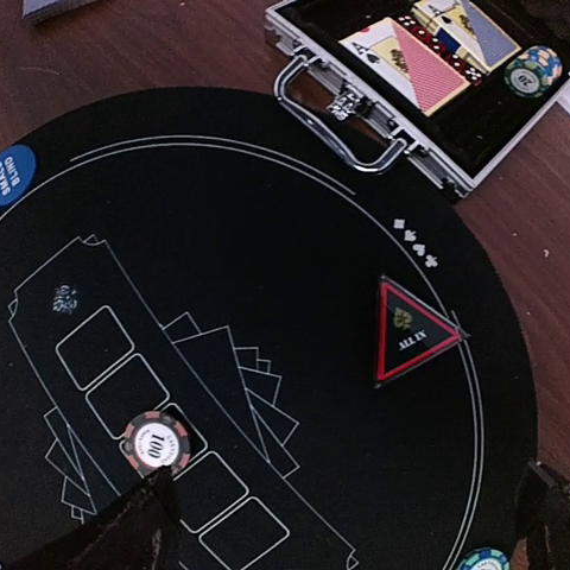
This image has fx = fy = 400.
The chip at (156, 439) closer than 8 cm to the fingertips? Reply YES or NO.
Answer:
NO
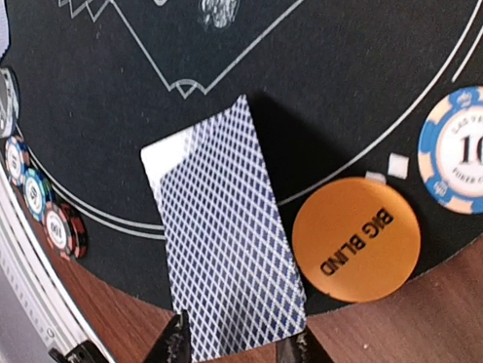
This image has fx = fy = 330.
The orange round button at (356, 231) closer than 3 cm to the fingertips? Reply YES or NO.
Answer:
NO
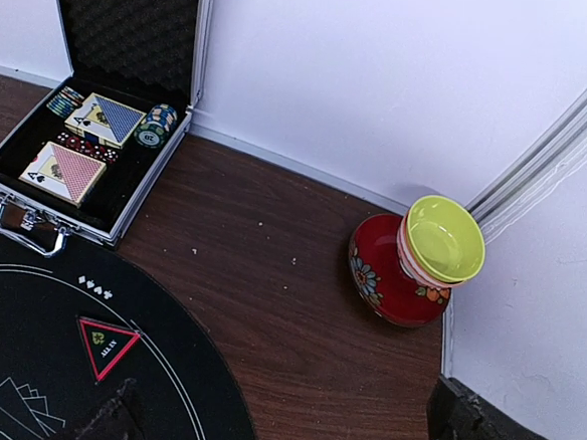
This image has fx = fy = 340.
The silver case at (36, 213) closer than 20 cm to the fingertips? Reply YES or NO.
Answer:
NO
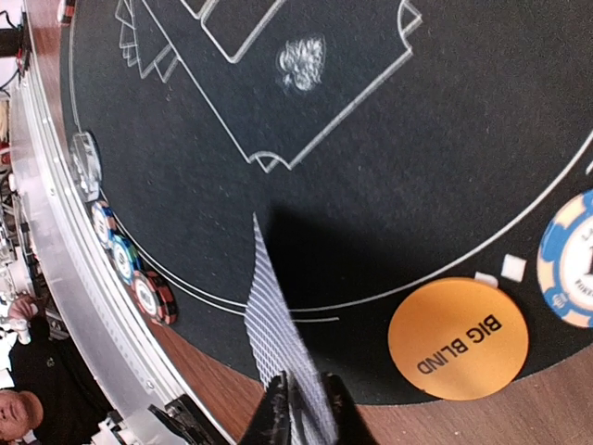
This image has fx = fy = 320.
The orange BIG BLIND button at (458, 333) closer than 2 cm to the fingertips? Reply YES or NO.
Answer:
NO
